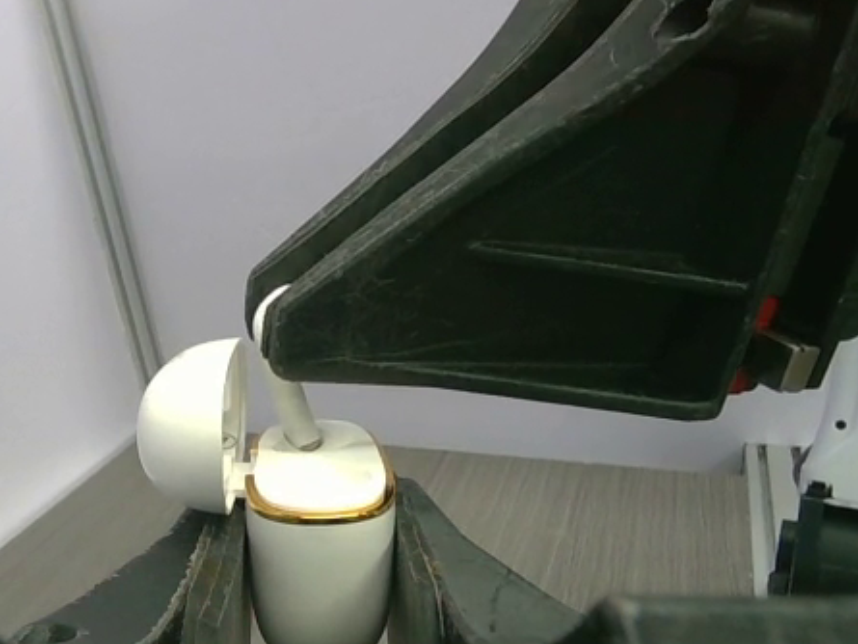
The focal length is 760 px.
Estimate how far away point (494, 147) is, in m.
0.12
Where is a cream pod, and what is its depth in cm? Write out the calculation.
Location: (317, 481)
Edges: (186, 352), (383, 628)
Size in pixels = sqrt((383 - 186)^2 + (628 - 352)^2) = 339 px
True size: about 5.2 cm
Distance from the camera = focal length * true size / size in pixels = 760 * 5.2 / 339 = 11.7 cm
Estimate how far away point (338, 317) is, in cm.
12.1
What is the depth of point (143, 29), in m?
0.83
